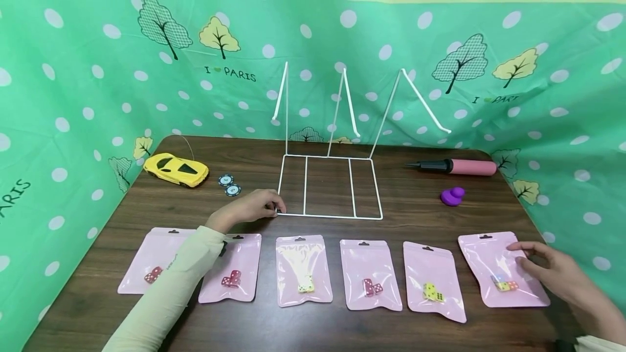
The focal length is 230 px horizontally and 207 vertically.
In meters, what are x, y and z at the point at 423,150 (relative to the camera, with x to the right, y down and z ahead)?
(0.359, -0.087, 0.691)

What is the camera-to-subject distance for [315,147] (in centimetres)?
71.2

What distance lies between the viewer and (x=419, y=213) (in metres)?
0.556

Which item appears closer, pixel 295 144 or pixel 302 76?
pixel 302 76

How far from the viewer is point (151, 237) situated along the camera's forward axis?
1.628ft

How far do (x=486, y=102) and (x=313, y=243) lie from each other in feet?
1.725

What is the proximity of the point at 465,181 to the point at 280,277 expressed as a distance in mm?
551

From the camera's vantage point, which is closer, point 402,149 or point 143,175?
point 143,175

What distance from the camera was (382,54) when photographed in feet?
1.355

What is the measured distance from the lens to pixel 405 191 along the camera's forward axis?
0.596 m

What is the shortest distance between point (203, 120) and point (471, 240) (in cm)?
74.6

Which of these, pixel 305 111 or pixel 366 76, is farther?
pixel 305 111

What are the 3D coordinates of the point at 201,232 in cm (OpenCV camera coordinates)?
(-18.5, 11.0, 40.7)

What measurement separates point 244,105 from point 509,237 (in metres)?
0.685

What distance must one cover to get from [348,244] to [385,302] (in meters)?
0.133

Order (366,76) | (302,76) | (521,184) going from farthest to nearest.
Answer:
(521,184), (302,76), (366,76)

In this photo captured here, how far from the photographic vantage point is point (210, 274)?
0.450 m

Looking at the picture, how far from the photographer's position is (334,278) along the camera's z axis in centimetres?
44.6

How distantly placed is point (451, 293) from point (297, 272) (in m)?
0.296

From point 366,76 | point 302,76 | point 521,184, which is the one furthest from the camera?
point 521,184

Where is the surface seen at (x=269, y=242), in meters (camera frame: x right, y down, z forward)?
(-0.079, 0.159, 0.500)

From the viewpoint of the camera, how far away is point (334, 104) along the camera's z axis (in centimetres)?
57.1

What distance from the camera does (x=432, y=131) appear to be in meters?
0.594
